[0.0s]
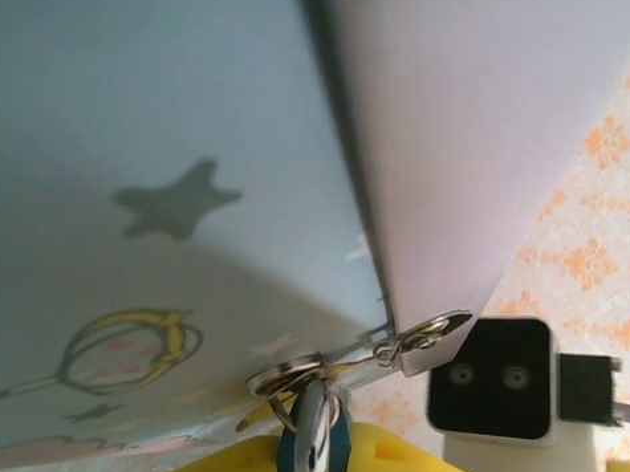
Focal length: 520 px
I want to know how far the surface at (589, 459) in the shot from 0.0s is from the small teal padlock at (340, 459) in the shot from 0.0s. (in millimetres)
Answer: 117 mm
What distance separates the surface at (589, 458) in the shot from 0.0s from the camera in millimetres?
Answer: 156 mm
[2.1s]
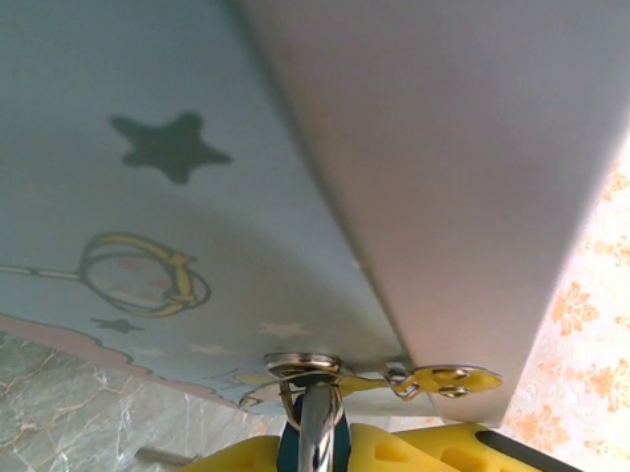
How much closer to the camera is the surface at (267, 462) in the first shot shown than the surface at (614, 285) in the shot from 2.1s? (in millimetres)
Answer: 482 mm
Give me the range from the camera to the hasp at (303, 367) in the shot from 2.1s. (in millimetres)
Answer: 78 mm
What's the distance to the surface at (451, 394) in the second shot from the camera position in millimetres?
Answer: 99 mm
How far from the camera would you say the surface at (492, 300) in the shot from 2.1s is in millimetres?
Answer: 61 mm
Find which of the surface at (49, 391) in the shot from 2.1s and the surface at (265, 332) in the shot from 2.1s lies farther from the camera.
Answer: the surface at (49, 391) in the shot from 2.1s
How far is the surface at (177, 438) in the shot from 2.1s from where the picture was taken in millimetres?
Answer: 188 mm
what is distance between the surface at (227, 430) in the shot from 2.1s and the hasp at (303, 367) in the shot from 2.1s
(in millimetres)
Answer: 163 mm
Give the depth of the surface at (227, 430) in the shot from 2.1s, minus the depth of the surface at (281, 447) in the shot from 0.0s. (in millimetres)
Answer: 144 mm
